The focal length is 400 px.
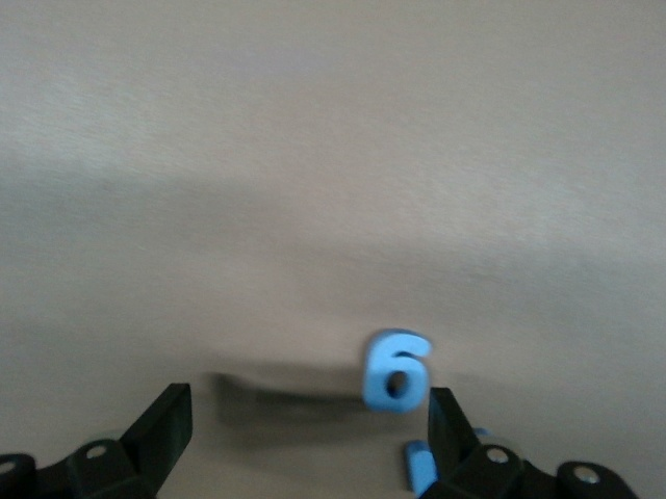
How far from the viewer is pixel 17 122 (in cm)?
14.4

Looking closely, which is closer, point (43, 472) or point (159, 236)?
point (43, 472)

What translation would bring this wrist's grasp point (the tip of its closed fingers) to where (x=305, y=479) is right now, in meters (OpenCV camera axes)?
(-0.003, 0.032, 0.003)

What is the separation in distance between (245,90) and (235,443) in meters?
0.139

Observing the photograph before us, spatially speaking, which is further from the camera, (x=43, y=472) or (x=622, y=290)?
(x=622, y=290)

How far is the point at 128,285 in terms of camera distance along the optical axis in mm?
153

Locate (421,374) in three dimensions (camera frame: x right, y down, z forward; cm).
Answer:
(3.4, 4.8, 15.9)

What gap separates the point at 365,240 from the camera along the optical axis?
0.158 meters

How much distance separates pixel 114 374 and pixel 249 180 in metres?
0.092

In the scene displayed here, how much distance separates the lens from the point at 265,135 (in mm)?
151

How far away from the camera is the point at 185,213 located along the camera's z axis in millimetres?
152

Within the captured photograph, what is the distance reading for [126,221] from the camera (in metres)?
0.151

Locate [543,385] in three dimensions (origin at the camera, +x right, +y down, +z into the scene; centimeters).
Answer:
(8.9, 5.6, 17.1)

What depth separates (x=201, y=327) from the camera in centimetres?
15.7

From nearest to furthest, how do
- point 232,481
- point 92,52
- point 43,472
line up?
point 43,472, point 92,52, point 232,481

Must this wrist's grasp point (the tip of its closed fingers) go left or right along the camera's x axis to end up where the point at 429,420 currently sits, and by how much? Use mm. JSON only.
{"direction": "right", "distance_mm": 45}

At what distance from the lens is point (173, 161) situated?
150 mm

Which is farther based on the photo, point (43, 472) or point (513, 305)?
point (513, 305)

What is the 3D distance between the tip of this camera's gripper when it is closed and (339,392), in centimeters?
1.3

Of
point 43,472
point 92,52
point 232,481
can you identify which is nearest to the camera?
point 43,472

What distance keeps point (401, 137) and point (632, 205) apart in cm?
10.1

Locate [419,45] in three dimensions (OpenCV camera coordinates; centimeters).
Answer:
(3.2, -7.9, 15.2)

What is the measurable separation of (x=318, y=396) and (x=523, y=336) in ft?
0.291

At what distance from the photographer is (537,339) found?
0.552ft

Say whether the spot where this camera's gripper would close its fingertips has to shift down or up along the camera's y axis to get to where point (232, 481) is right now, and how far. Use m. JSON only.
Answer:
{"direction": "down", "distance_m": 0.032}

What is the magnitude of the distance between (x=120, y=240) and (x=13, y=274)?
0.042 metres

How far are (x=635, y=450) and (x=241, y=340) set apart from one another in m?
0.179
